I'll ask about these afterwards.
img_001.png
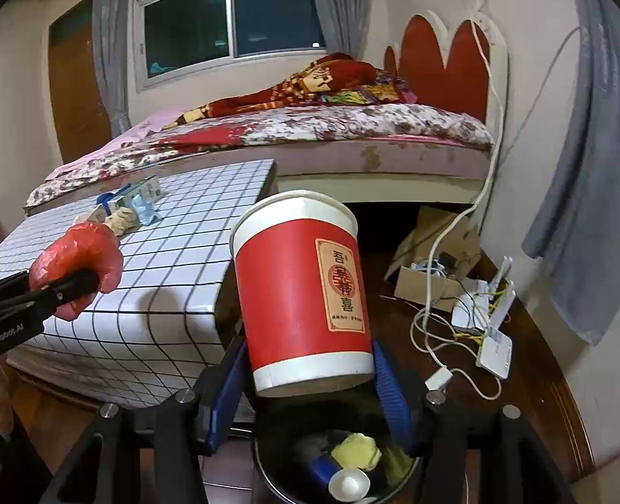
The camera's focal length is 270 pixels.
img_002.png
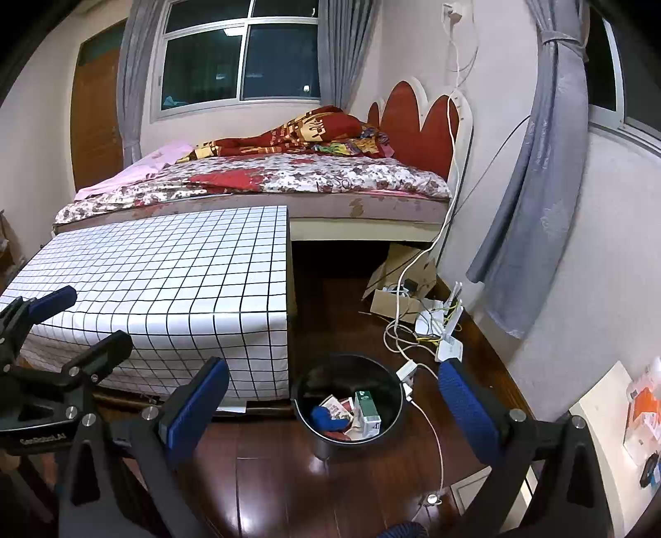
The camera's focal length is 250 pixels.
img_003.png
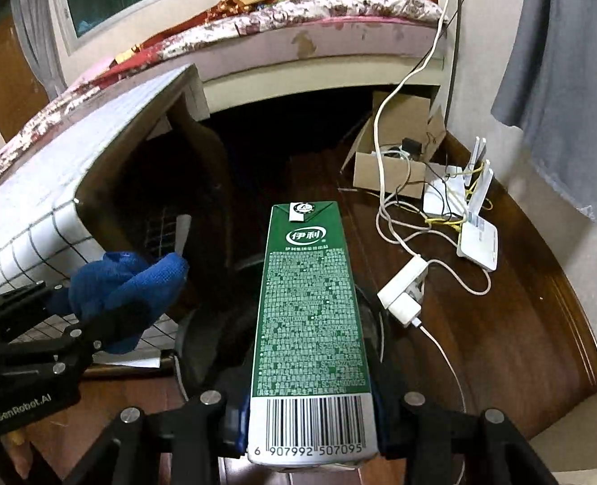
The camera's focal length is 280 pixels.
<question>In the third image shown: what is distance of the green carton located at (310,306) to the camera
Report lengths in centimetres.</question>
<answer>Approximately 10.0 cm</answer>
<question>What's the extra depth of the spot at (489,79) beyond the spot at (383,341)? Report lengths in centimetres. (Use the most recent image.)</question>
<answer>Approximately 27.9 cm</answer>
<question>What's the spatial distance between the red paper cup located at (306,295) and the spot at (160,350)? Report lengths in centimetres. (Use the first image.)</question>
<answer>Approximately 23.8 cm</answer>
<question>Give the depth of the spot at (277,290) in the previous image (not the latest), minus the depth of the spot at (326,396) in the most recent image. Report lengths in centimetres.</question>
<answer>36.3 cm</answer>
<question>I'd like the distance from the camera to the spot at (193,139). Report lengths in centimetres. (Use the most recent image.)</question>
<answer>Approximately 62.4 cm</answer>
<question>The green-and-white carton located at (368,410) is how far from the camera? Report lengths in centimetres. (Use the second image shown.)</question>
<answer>Approximately 53.8 cm</answer>
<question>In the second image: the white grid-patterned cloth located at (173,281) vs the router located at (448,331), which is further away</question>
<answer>The router</answer>
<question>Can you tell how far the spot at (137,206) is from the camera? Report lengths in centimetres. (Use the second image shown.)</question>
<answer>Approximately 73.4 cm</answer>
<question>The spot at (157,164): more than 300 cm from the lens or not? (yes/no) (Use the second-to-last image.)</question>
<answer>No</answer>
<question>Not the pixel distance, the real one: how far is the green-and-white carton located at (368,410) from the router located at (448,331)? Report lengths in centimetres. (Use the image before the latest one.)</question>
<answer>Approximately 54.7 cm</answer>
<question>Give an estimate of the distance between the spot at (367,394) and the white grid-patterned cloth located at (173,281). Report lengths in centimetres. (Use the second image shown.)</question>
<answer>Approximately 52.5 cm</answer>
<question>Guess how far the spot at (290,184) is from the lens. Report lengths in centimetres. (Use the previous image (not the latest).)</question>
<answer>Approximately 85.1 cm</answer>
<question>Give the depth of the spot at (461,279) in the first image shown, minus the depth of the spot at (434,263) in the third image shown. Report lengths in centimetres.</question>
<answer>15.7 cm</answer>
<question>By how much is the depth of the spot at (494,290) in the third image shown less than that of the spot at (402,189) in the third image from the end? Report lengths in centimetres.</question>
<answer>30.0 cm</answer>
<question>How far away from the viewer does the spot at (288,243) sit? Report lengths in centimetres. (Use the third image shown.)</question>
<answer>Approximately 12.7 cm</answer>
